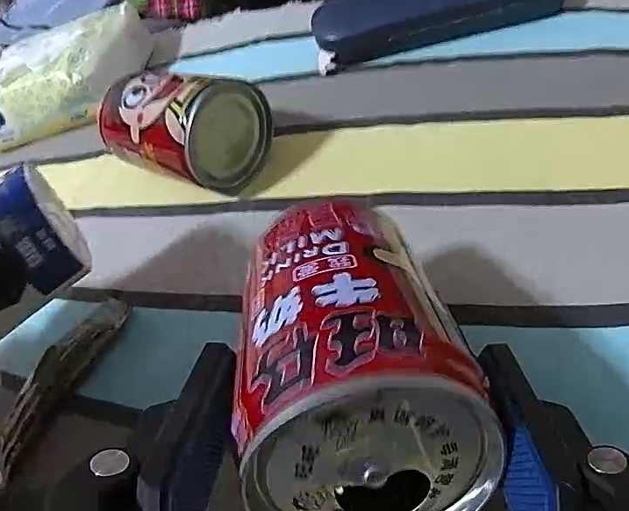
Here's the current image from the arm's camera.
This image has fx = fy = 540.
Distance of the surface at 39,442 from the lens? 7.2 inches
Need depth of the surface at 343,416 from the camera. 3.4 inches
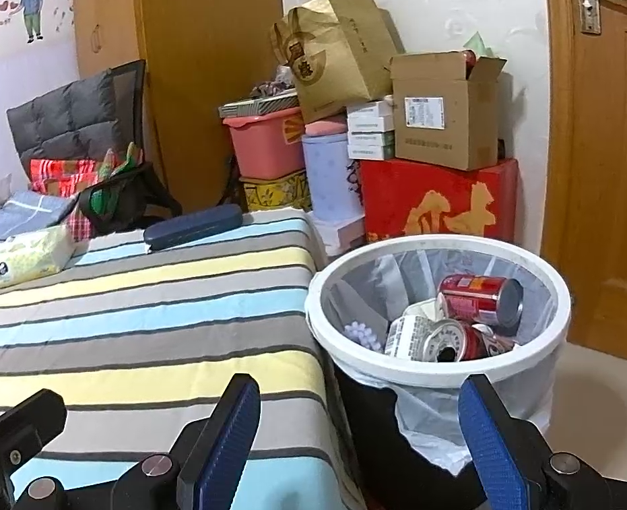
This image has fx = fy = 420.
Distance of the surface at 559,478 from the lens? 2.4 inches
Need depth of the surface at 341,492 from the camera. 8.5 inches
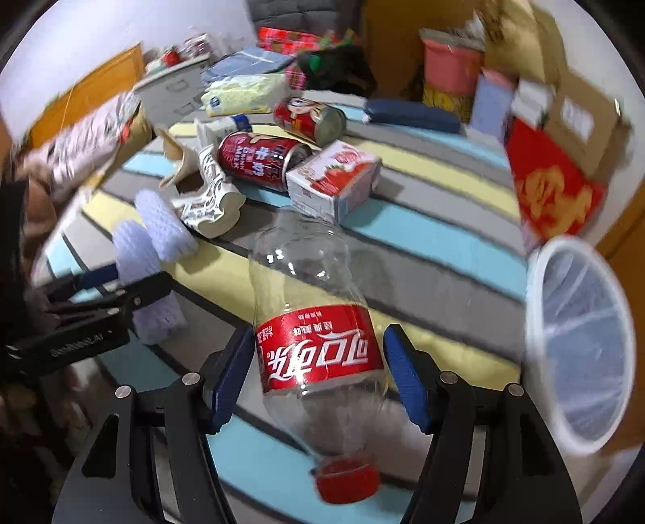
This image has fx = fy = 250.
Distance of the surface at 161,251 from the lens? 6.0 inches
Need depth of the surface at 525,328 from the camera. 5.0 inches
